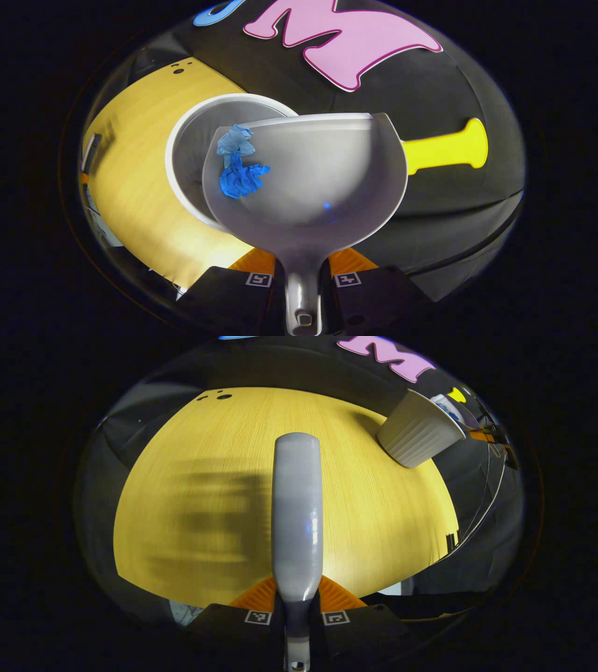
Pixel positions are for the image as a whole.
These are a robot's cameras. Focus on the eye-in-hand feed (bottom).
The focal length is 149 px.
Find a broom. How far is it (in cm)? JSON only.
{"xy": [297, 513], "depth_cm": 10.2}
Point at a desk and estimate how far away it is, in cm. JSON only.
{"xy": [374, 522], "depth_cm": 24.8}
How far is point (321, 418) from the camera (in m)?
0.323
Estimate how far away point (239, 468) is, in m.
0.221
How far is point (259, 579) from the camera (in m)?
0.174
